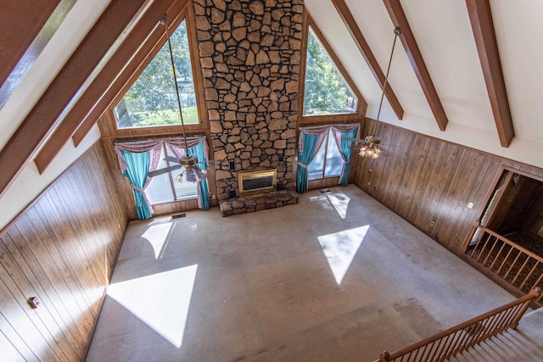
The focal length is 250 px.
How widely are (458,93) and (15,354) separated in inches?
268

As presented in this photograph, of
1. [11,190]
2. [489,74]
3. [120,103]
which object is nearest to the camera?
[11,190]

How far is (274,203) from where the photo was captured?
6855 mm

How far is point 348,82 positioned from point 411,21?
295 cm

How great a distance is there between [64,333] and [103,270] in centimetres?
145

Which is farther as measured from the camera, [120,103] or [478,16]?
[120,103]

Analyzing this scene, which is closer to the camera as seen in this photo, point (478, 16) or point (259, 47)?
point (478, 16)

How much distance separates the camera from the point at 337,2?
4562 mm

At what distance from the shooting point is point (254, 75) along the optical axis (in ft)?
19.0

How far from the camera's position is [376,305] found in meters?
4.18

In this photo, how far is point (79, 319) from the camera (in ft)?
11.3

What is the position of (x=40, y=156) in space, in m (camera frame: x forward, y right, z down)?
(2.97, -2.79, -0.30)

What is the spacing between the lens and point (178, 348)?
3.55m

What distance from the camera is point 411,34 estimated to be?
13.1ft

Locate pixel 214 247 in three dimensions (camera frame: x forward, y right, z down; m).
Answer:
(5.45, -1.27, 1.48)

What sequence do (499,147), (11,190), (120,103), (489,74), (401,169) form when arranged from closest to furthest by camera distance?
(11,190) < (489,74) < (499,147) < (120,103) < (401,169)

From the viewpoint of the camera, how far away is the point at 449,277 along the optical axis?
473cm

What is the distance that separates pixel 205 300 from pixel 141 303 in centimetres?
111

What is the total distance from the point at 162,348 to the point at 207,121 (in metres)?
4.58

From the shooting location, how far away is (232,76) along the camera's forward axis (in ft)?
18.5

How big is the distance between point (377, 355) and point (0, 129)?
4.74 meters

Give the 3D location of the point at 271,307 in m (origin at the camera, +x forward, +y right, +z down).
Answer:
(4.16, -0.01, 2.13)

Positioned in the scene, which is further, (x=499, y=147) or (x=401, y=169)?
(x=401, y=169)
